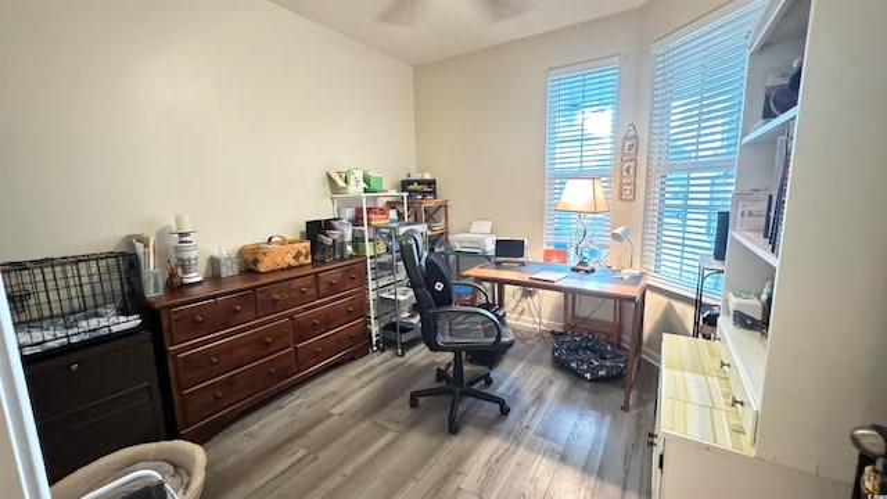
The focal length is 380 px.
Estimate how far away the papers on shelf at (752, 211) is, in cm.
160.4
